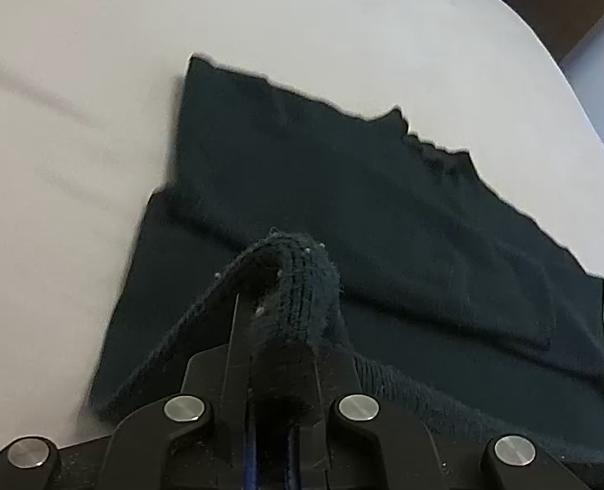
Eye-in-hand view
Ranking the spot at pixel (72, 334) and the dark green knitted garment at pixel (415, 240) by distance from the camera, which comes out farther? Probably the dark green knitted garment at pixel (415, 240).
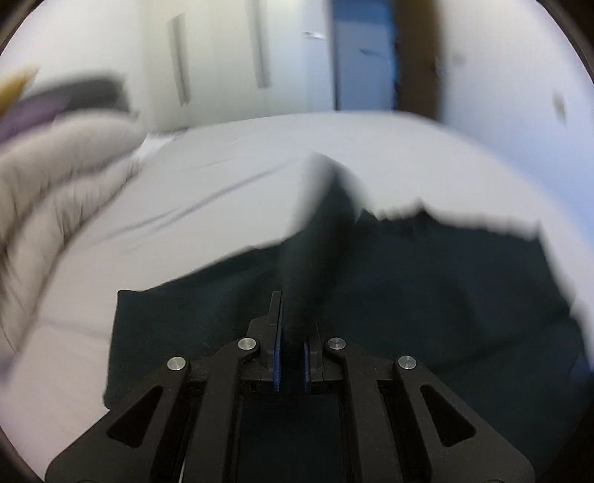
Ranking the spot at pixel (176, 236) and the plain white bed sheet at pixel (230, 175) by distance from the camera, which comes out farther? Probably the plain white bed sheet at pixel (230, 175).
